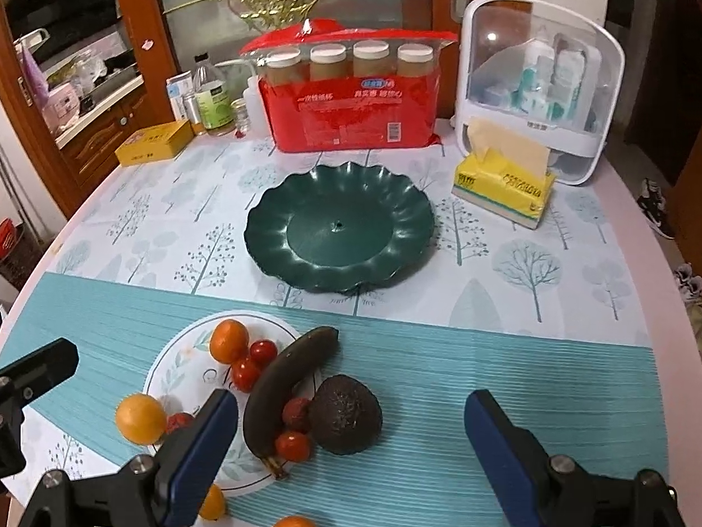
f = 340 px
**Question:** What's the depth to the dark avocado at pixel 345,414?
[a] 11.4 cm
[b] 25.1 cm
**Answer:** [b] 25.1 cm

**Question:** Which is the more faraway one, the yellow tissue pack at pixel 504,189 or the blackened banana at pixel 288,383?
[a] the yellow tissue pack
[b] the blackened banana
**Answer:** [a] the yellow tissue pack

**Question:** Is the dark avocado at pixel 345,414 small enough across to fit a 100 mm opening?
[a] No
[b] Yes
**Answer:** [b] Yes

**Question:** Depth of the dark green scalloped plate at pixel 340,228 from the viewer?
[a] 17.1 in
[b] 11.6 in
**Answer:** [a] 17.1 in

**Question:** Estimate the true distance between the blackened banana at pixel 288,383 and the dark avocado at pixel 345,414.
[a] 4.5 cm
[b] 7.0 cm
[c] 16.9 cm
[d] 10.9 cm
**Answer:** [b] 7.0 cm

